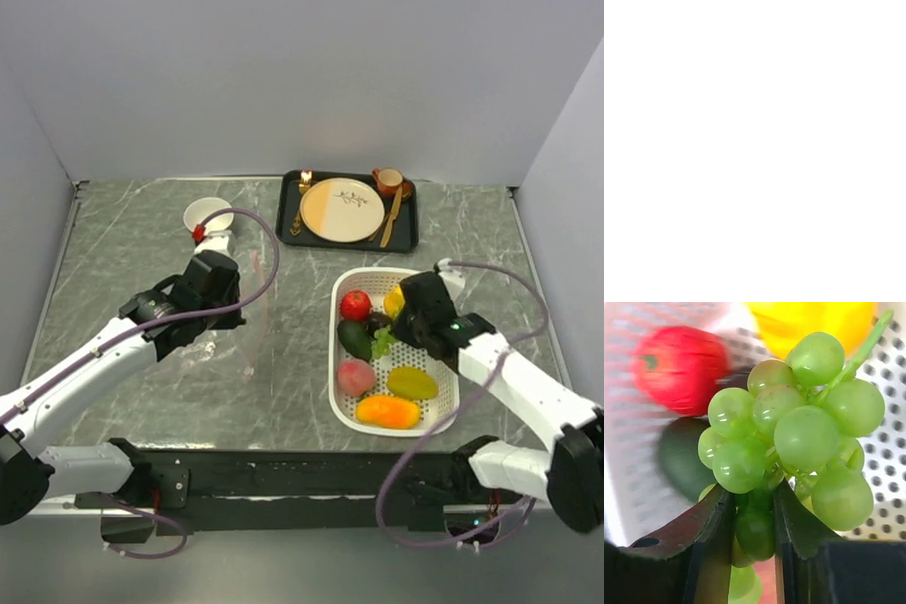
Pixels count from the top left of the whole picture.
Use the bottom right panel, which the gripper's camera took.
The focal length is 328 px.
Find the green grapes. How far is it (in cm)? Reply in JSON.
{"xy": [797, 432], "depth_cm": 10.2}
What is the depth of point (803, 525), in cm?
8.7
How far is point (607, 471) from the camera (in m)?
0.219
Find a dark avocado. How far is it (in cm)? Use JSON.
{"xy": [680, 462], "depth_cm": 22.9}
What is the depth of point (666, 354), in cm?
20.7
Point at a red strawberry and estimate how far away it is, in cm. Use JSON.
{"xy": [680, 369], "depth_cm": 21.1}
